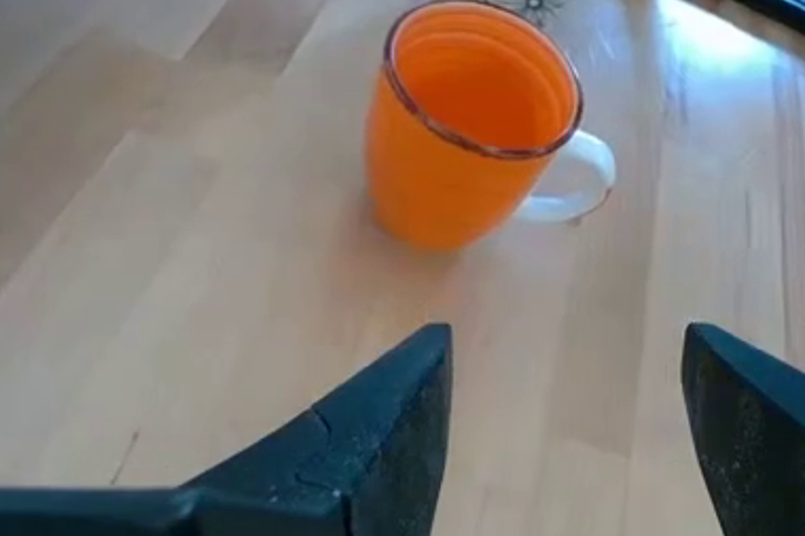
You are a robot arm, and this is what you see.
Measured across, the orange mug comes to four inches.
